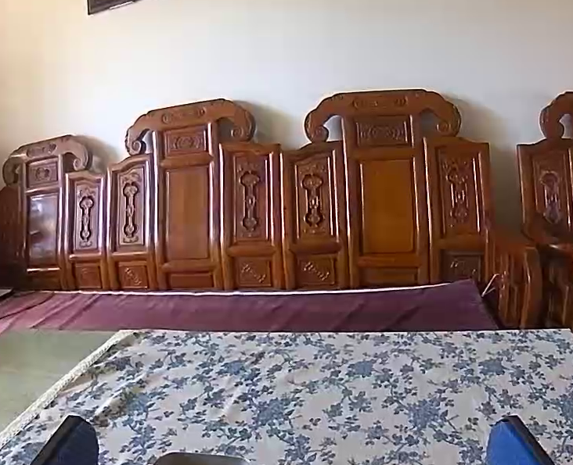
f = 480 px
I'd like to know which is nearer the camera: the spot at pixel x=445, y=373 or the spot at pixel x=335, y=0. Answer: The spot at pixel x=445, y=373
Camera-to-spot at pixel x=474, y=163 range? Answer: 151 centimetres
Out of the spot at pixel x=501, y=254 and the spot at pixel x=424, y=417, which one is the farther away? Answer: The spot at pixel x=501, y=254
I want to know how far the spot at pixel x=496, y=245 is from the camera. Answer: 130 centimetres
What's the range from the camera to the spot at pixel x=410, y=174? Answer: 156 centimetres
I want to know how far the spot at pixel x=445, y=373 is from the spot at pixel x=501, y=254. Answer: 60 centimetres
